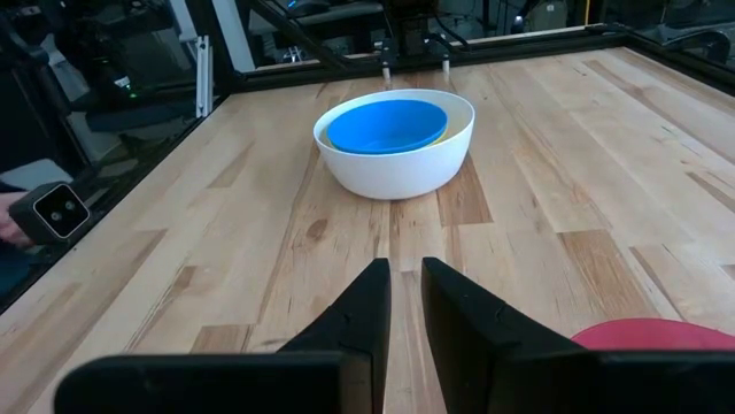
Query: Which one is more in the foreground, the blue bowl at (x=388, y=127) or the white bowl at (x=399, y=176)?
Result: white bowl
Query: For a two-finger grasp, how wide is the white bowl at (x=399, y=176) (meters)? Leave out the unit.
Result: 0.135
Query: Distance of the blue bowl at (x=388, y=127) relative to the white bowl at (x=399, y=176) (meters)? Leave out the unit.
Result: 0.114
